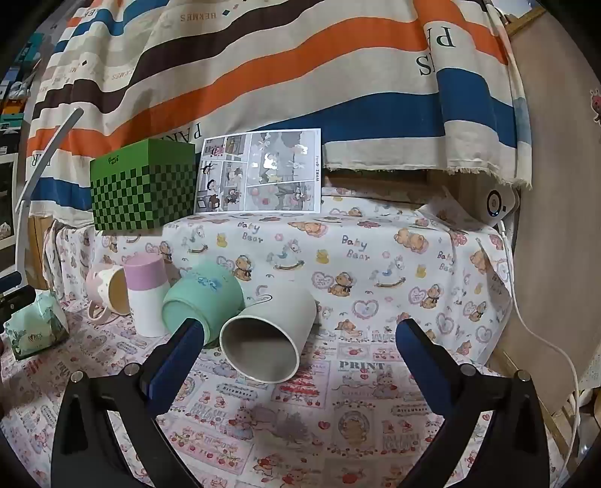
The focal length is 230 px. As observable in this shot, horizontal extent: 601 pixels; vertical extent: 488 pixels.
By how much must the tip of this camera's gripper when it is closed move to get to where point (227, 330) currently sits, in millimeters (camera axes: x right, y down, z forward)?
(-74, 41, 85)

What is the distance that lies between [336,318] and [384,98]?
31.7 cm

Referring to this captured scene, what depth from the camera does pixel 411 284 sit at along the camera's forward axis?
0.917ft

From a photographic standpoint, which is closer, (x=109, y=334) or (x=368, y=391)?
(x=368, y=391)

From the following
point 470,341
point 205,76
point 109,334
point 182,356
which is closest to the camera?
point 182,356

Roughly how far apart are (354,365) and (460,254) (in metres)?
0.195

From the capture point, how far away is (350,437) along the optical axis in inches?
5.83

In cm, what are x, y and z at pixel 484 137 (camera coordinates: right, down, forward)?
(18.7, -11.7, 15.7)

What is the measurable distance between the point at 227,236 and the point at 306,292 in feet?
0.418

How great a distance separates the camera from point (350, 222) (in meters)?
0.299

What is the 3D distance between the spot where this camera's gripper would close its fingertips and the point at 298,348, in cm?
9.1

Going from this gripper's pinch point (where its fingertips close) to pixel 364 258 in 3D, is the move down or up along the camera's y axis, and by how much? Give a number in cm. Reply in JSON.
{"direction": "up", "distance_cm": 3.0}

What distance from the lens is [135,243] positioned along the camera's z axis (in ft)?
1.029

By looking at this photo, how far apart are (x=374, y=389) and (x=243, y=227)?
247 millimetres

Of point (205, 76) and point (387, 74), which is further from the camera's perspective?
point (205, 76)

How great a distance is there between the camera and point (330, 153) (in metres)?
0.356

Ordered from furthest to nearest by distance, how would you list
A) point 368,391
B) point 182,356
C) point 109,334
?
point 109,334
point 368,391
point 182,356

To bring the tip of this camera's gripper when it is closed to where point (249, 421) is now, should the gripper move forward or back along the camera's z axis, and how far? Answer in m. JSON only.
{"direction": "forward", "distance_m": 0.036}

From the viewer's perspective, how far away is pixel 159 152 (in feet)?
0.892

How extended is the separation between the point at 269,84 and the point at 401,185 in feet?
1.008

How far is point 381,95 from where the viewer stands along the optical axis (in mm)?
249

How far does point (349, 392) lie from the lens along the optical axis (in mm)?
202

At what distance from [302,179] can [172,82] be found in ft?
1.072

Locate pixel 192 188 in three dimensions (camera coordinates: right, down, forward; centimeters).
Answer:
(-20.0, -11.9, 38.3)

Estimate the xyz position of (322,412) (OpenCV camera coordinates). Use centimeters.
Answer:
(2.0, 15.0, 17.9)

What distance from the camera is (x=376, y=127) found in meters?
0.276
